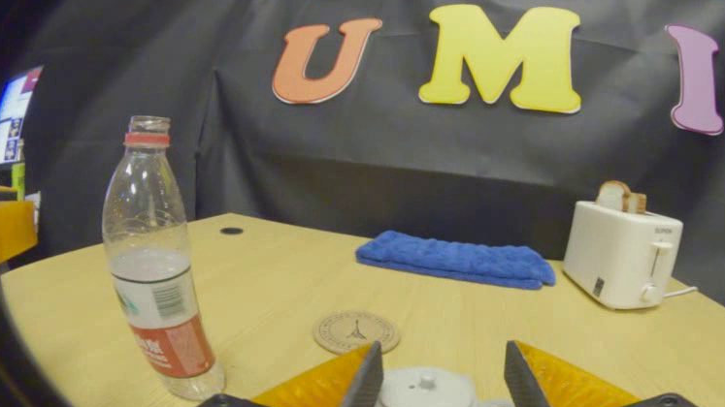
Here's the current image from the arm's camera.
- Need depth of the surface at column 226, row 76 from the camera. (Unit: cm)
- 91.0 centimeters.
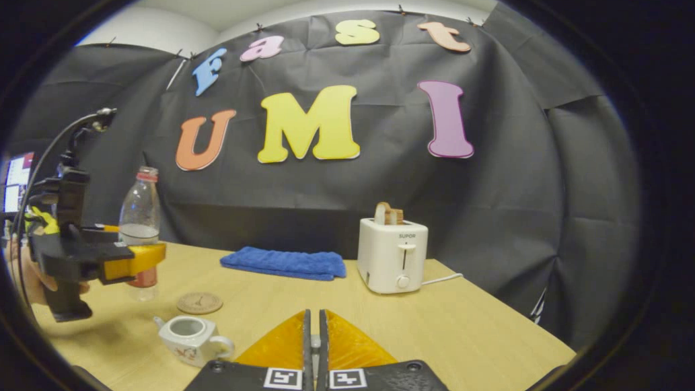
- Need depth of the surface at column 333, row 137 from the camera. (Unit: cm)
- 66.8 centimeters.
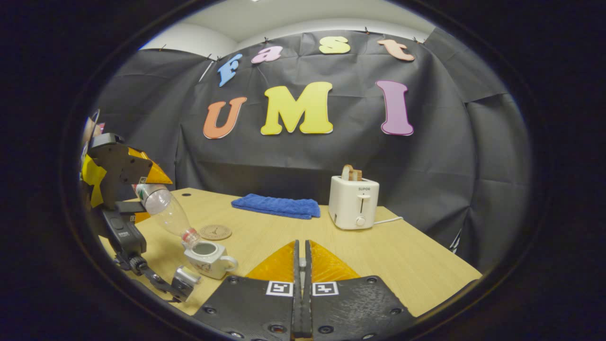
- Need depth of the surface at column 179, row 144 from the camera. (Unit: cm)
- 83.2 centimeters.
